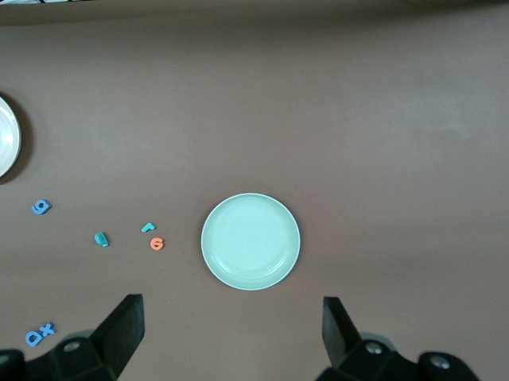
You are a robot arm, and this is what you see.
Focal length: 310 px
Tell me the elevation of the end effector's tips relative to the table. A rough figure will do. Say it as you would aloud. Four hundred seventy-two millimetres.
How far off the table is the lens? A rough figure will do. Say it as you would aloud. Six hundred thirty-two millimetres.
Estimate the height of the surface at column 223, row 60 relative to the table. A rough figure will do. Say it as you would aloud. Zero millimetres.
